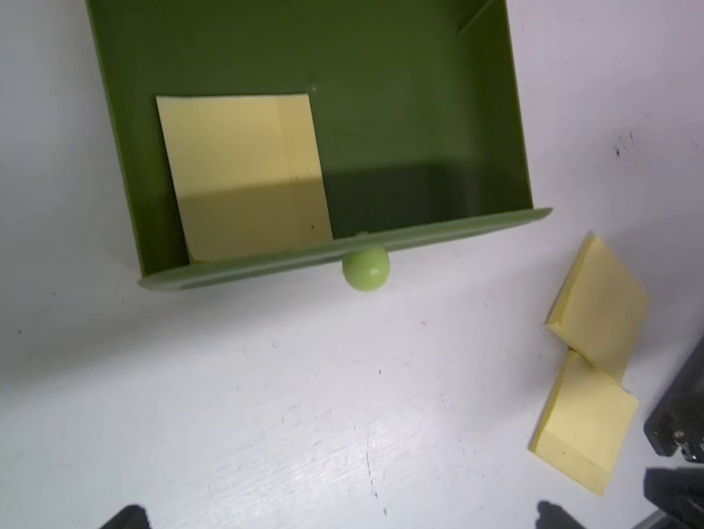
> Robot, how far are your fingertips from the yellow sticky note at [242, 152]?
A. 26.8 cm
B. 11.4 cm
C. 7.5 cm
D. 17.5 cm
D.
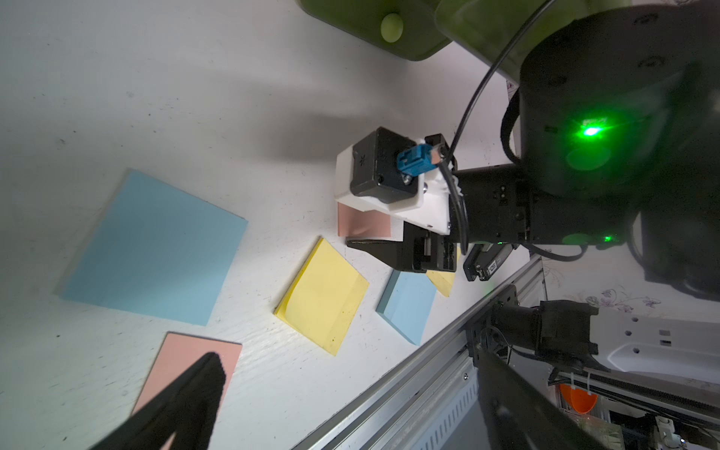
> Robot, how far are your fingertips from the blue note at [156, 261]?
A. 14.9 cm
B. 7.0 cm
A.
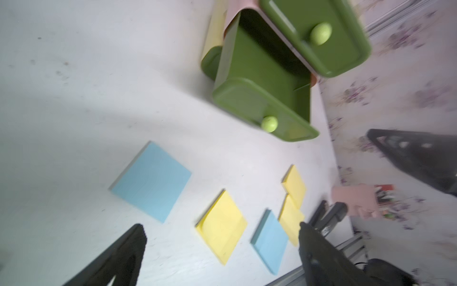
> Robot, how far are your fingertips from the round light-green knob at [269, 125]?
A. 17.2 cm
B. 10.5 cm
C. 28.0 cm
A.
